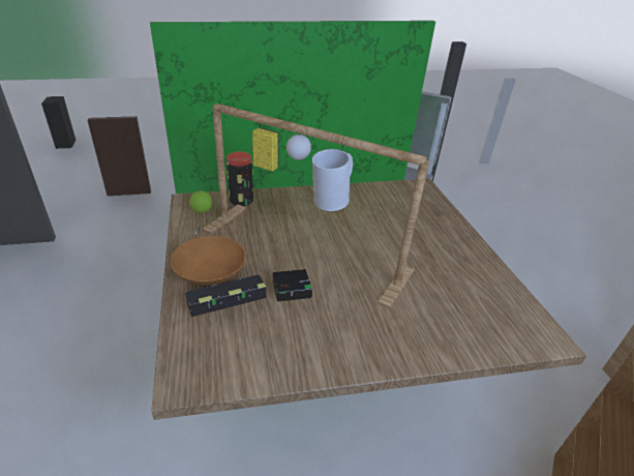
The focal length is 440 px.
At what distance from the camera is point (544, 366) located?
3.091 ft

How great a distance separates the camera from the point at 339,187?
96.2 cm

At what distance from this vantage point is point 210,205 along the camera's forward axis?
129.8 centimetres

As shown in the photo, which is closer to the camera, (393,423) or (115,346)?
(393,423)

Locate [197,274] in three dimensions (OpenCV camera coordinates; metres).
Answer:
(-0.298, 0.090, 1.075)

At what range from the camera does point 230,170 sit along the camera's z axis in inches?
50.79

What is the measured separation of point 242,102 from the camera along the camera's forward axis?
4.921ft

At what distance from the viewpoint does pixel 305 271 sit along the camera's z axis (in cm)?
107.1

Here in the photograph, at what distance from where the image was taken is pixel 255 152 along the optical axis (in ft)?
3.497

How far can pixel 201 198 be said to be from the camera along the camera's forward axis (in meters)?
1.276

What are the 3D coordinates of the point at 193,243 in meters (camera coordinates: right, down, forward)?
(-0.318, 0.014, 1.120)

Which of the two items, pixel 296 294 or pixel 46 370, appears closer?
pixel 296 294

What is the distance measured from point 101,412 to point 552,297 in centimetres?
214.9

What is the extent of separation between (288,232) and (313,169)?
1.110ft

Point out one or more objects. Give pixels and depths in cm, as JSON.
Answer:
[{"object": "ball", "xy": [298, 147], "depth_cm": 100.3}, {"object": "box", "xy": [225, 295], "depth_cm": 97.2}, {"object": "sponge", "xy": [266, 148], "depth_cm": 104.5}]

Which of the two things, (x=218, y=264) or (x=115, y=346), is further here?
(x=115, y=346)

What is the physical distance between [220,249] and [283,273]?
194mm

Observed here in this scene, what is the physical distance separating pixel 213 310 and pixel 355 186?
71.8 cm
